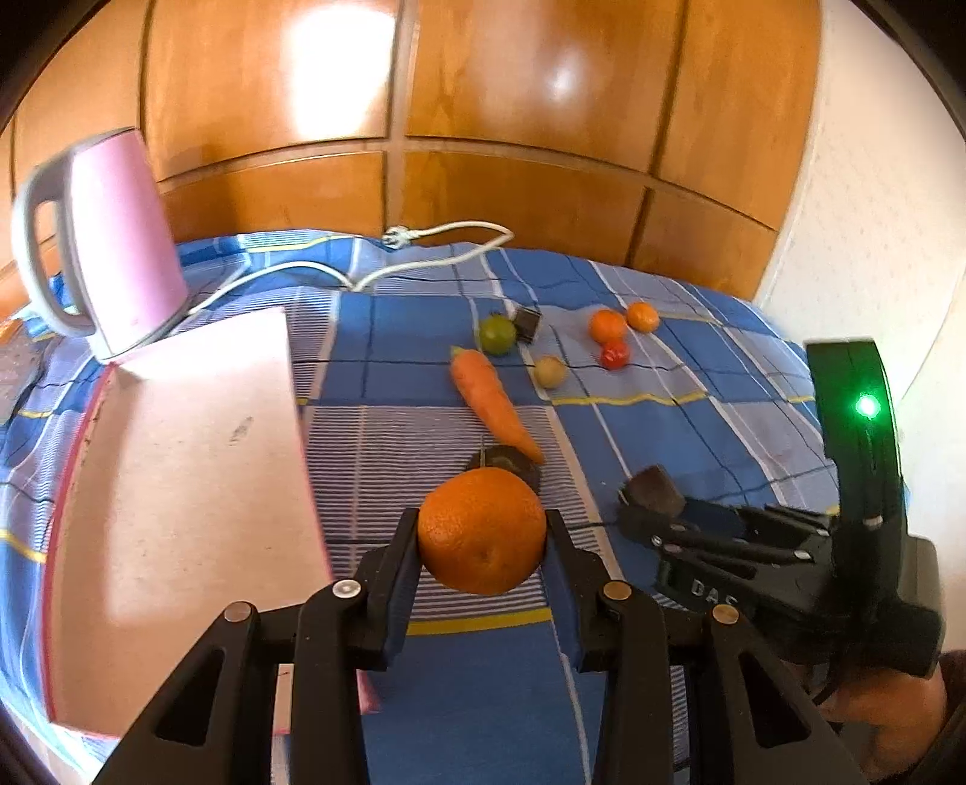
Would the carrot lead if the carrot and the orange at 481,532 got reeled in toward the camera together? no
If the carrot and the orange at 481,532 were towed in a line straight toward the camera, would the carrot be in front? no
